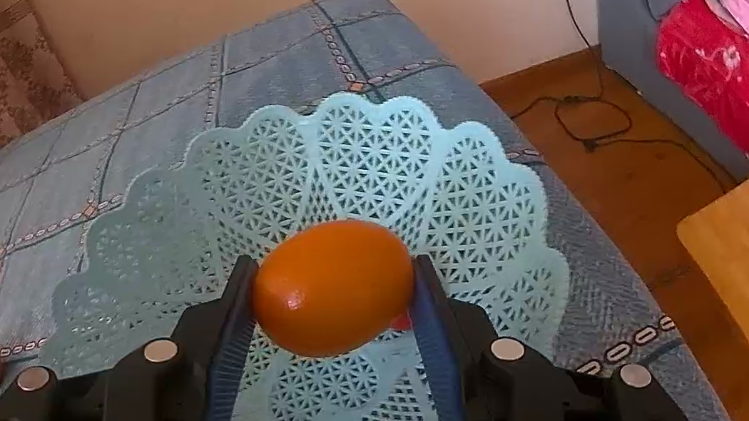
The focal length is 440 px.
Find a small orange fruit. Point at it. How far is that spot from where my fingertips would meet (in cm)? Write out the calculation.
Where the fingertips would meet: at (333, 279), depth ≈ 12.9 cm
Small orange fruit: at (328, 290), depth ≈ 10.1 cm
Forward = object depth − fingertip depth = 10.1 − 12.9 = -2.8 cm
Right of the fingertips ≈ -0.1 cm
Down from the fingertips ≈ -0.5 cm
Total distance = √(forward² + right² + down²) = √((-2.8)² + (-0.1)² + (-0.5)²) = 2.8 cm
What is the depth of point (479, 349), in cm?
7.9
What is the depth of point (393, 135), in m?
0.22
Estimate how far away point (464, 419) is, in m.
0.06
